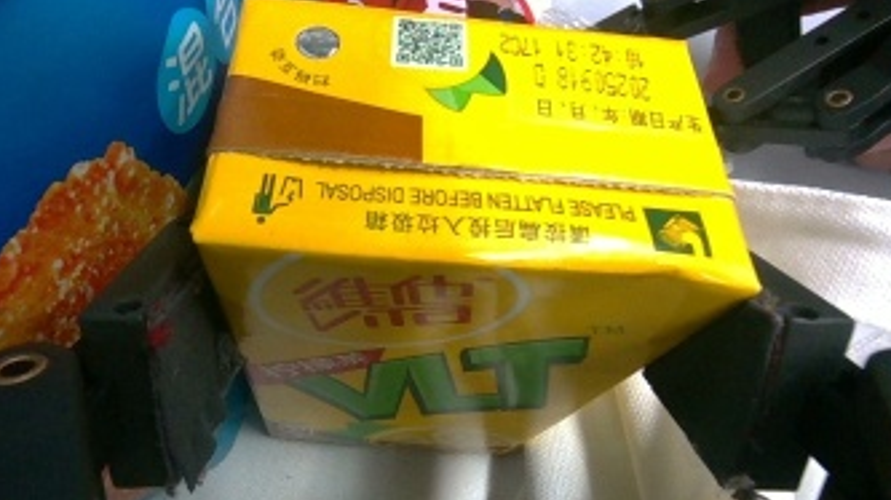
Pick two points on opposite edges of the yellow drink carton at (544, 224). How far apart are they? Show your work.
True size: about 5.9 cm
Opposite edges: (200, 205), (742, 235)
Size in pixels = sqrt((742 - 200)^2 + (235 - 205)^2) = 543 px
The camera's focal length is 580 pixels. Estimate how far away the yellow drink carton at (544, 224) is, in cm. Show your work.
Distance from the camera = focal length * true size / size in pixels = 580 * 5.9 / 543 = 6.3 cm
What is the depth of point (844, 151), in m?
0.149
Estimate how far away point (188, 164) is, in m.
0.081
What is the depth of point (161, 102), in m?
0.077
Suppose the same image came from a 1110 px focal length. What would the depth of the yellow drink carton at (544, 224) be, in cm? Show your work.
Distance from the camera = focal length * true size / size in pixels = 1110 * 5.9 / 543 = 12.1 cm
